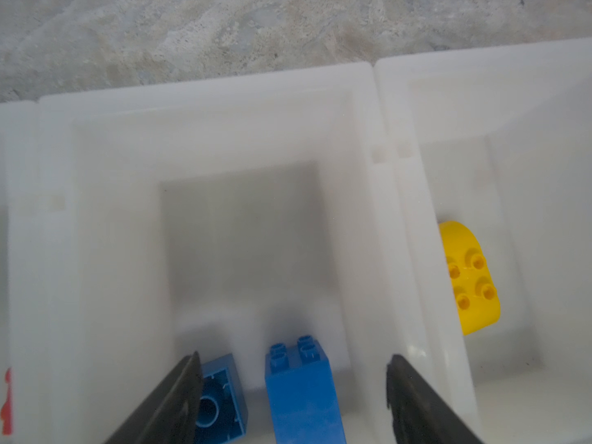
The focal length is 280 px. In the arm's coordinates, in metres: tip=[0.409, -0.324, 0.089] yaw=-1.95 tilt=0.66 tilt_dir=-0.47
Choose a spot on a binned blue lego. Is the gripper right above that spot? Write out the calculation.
Binned blue lego: at (298, 375)
Going straight down, the gripper lands at: (283, 327)
Gap right in the picture: about 0.006 m
Gap up in the picture: about -0.015 m
Picture right, in the arm's axes = (cos(yaw), sin(yaw)) = (cos(-1.95), sin(-1.95)) = (-0.370, -0.929)
Picture up, in the arm's axes = (-sin(yaw), cos(yaw)) = (0.929, -0.370)
Move = gap right * picture right + gap up * picture up = 0.006 * (-0.370, -0.929) + (-0.015) * (0.929, -0.370) = (-0.016, 0.000) m
New position = tip + move = (0.409, -0.324) + (-0.016, 0.000) = (0.393, -0.324) m
Distance to move = sqrt((-0.016)^2 + 0.000^2) = 0.016 m
Lined up (within 0.02 m)? 0.016 < 0.02, so yes
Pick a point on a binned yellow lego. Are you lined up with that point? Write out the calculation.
Binned yellow lego: at (468, 268)
Going straight down, the gripper lands at: (283, 327)
Gap right in the picture: about 0.105 m
Gap up in the picture: about 0.032 m
Picture right, in the arm's axes = (cos(yaw), sin(yaw)) = (cos(-1.95), sin(-1.95)) = (-0.370, -0.929)
Picture up, in the arm's axes = (-sin(yaw), cos(yaw)) = (0.929, -0.370)
Move = gap right * picture right + gap up * picture up = 0.105 * (-0.370, -0.929) + 0.032 * (0.929, -0.370) = (-0.009, -0.109) m
New position = tip + move = (0.409, -0.324) + (-0.009, -0.109) = (0.400, -0.433) m
Distance to move = sqrt((-0.009)^2 + (-0.109)^2) = 0.109 m
Lined up (within 0.02 m)? 0.109 >= 0.02, so no
